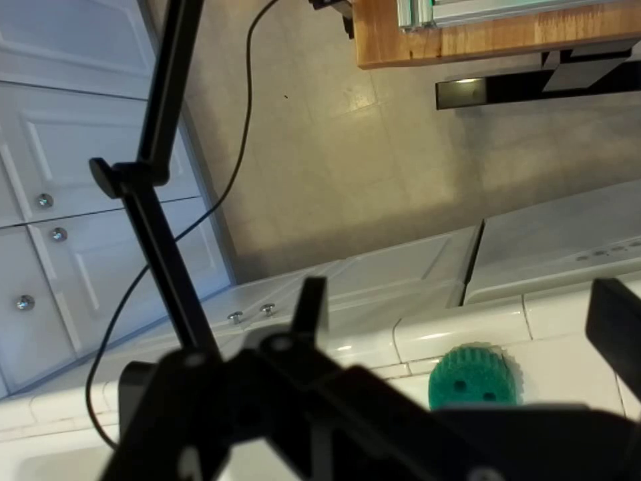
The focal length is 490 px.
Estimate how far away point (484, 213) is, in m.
1.489
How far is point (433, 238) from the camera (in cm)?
142.4
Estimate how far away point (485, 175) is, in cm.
146.8
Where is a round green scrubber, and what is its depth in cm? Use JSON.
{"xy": [472, 377], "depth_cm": 54.5}
